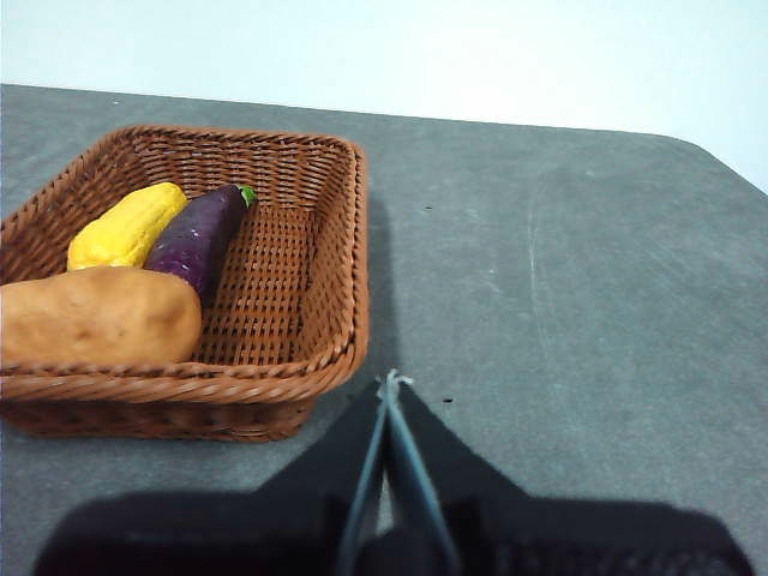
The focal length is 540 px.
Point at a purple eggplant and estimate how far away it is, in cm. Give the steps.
Position in the image: (202, 238)
Edges: (172, 219), (226, 249)
Span in the image = √((226 - 172)² + (249 - 219)²) = 62 px
Physical span ≈ 3.5 cm
Depth = focal length · physical span / span in the image = 540 · 3.5 / 62 = 30.5 cm
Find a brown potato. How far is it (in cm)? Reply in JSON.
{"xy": [97, 317], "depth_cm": 22.0}
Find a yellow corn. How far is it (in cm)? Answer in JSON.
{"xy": [126, 223], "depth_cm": 30.8}
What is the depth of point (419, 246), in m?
0.43
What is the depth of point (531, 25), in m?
0.65
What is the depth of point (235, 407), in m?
0.23
